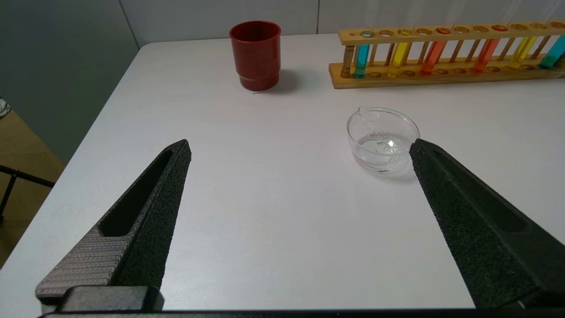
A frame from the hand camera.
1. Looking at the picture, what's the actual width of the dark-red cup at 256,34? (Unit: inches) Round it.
Probably around 3 inches.
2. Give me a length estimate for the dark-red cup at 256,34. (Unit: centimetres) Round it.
I'd say 12 centimetres.
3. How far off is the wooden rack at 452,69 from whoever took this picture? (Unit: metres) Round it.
The camera is 0.49 metres from the wooden rack at 452,69.
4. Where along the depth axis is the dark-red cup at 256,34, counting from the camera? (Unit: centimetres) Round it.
Somewhere near 49 centimetres.
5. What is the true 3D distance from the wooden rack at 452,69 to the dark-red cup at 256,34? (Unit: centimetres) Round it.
About 35 centimetres, straight-line.
